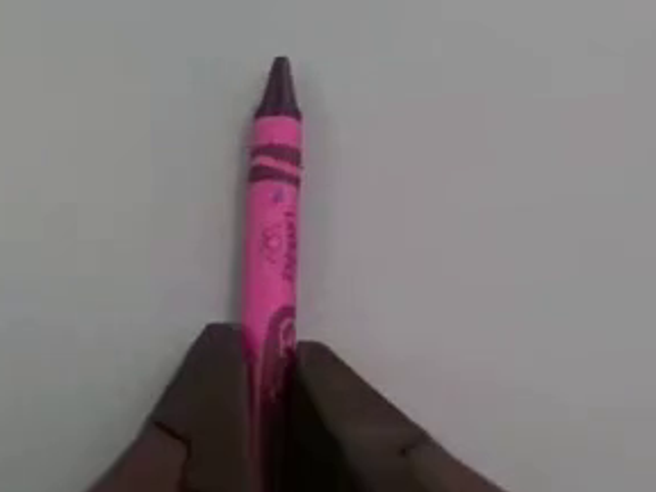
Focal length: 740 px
Quick one: depth of the surface at (x=96, y=338)?
Answer:
8.5 cm
So is the surface at (x=388, y=260) further from the camera than 6.8 cm, would you say? (Y/N)
Answer:
Y
What's the range from the camera to the surface at (x=238, y=272)?
Answer:
9.3 cm
How far is the surface at (x=117, y=238) to the surface at (x=17, y=103)?
Answer:
2.2 cm
Is distance camera to the surface at (x=190, y=438) smaller than 5 cm? (Y/N)
Answer:
N
